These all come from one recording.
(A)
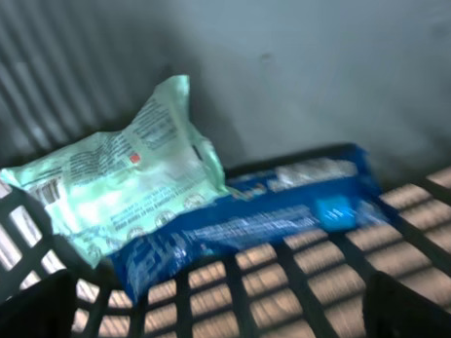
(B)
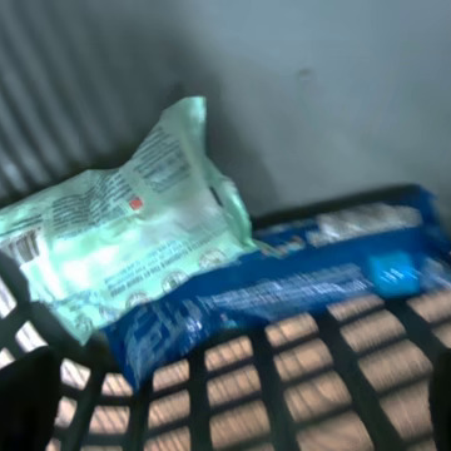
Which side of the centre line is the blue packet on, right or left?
right
